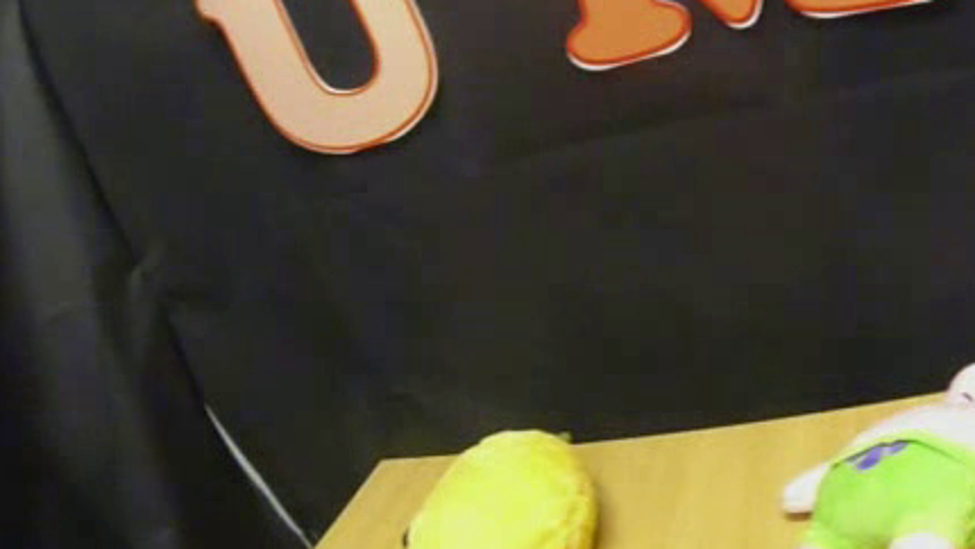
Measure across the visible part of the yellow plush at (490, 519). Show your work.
Physical size ≈ 15.2 cm
Opposite edges: (411, 519), (599, 519)
Apparent size = 599 - 411 = 188 px
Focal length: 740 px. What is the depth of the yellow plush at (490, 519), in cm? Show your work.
Distance from the camera = focal length · physical size / apparent size = 740 · 15.2 / 188 = 59.8 cm
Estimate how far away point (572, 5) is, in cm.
64.6
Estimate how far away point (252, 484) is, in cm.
110.8
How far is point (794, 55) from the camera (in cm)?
60.9
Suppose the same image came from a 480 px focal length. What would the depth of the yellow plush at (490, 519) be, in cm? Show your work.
Distance from the camera = focal length · physical size / apparent size = 480 · 15.2 / 188 = 38.8 cm
